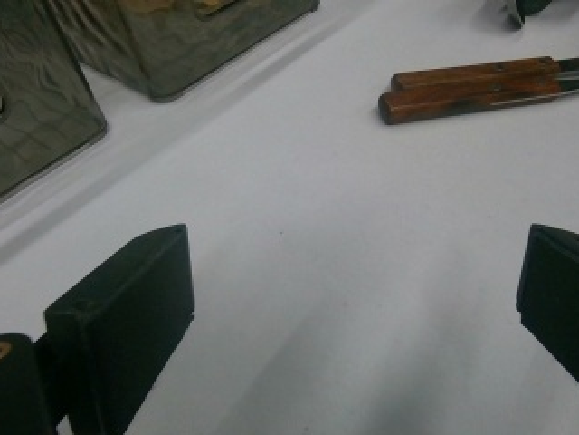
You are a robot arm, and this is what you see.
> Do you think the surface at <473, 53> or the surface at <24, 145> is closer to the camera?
surface at <24, 145>
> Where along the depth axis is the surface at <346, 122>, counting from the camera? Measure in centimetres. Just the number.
19.9
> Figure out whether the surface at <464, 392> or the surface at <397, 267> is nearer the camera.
surface at <464, 392>
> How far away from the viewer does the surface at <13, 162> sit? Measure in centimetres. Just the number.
17.6
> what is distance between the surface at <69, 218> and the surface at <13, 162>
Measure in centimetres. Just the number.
3.7
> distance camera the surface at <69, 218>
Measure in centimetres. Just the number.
16.8
